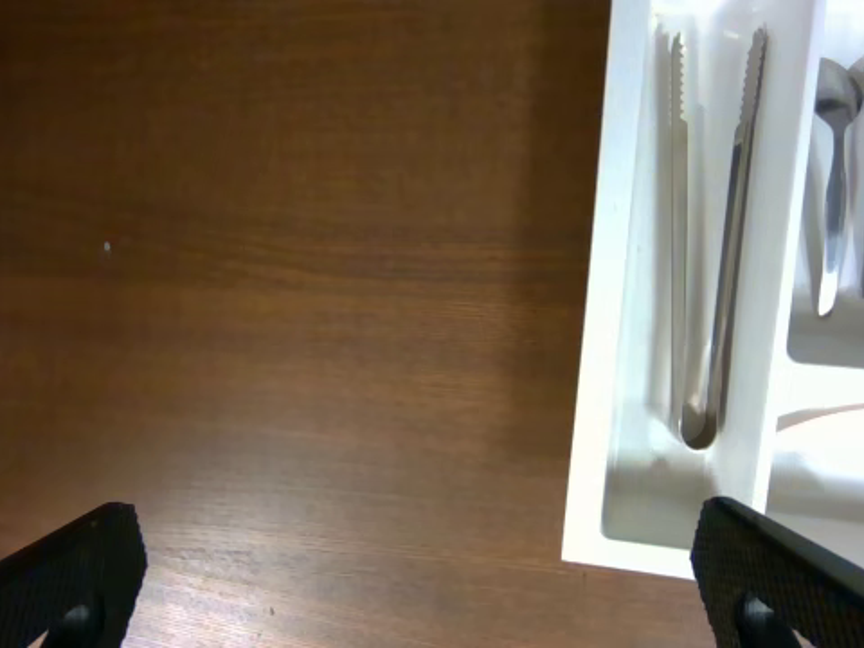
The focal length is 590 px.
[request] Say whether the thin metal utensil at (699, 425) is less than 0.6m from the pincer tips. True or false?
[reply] True
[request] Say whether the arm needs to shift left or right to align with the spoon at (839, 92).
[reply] Right, I think.
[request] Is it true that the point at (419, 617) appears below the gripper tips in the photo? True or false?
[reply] True.
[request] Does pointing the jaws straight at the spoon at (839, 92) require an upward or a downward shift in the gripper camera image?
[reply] Up in the wrist-cam view.
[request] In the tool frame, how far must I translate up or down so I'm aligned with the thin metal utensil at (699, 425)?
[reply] Move 0.127m down.
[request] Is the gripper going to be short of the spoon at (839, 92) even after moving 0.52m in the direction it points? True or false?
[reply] False
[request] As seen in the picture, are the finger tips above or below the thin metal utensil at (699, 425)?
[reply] In the picture, the finger tips are below the thin metal utensil at (699, 425).
